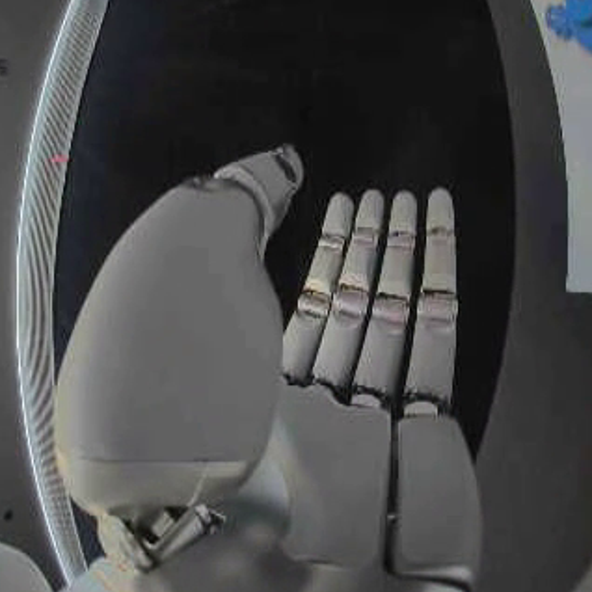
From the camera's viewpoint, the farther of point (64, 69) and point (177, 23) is point (64, 69).
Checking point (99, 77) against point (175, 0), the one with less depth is point (175, 0).
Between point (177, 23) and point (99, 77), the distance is 62 cm.
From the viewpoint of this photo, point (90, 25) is 82 cm away.
